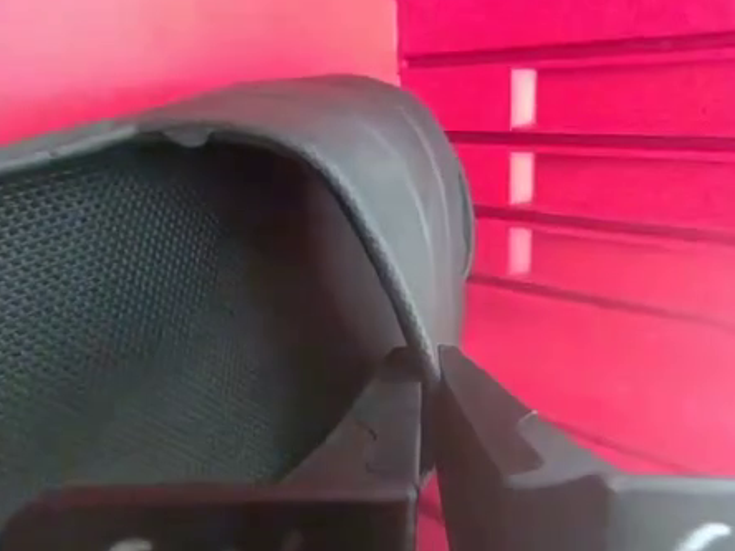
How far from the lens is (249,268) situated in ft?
0.479

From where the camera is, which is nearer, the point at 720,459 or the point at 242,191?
the point at 242,191

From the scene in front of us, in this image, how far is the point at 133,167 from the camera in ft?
0.390

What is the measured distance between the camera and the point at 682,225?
0.596 feet

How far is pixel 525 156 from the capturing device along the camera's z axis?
21.1cm

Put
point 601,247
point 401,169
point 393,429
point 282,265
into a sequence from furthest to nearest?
point 601,247
point 282,265
point 401,169
point 393,429

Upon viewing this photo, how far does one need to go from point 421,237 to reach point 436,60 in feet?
0.456

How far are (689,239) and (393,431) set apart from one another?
0.520ft

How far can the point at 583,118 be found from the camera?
7.64 inches

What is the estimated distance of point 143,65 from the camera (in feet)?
0.486

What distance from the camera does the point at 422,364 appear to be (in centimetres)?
9.1

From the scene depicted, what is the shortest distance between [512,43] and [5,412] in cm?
19.4

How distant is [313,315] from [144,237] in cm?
5.2

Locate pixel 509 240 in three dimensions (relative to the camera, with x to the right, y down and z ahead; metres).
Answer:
(0.059, -0.014, 0.222)

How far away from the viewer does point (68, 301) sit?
0.118m

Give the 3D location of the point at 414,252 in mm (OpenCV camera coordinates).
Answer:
(9, -4, 98)

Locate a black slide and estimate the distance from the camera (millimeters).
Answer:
(98,303), 122 millimeters

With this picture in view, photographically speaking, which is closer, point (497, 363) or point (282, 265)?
point (282, 265)
